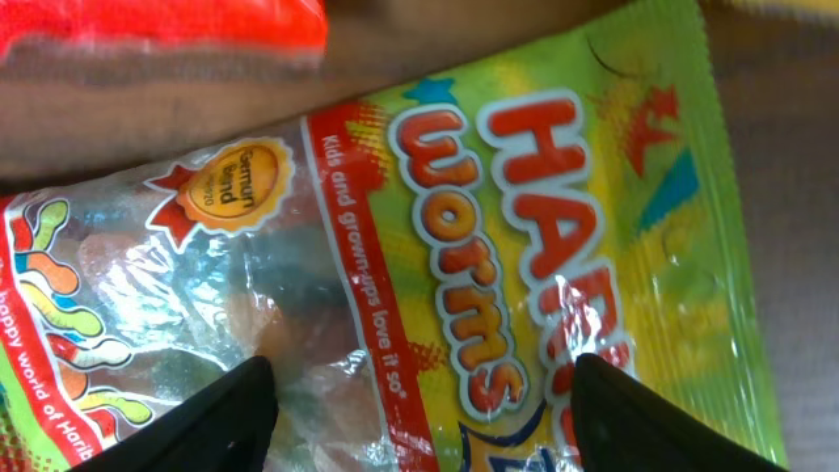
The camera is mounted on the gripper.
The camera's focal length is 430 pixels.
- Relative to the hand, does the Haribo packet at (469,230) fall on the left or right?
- right
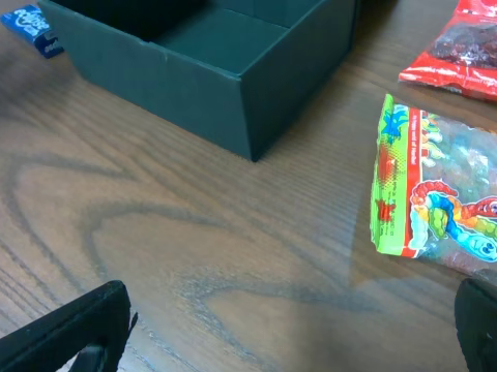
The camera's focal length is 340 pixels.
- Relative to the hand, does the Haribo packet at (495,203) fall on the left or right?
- right
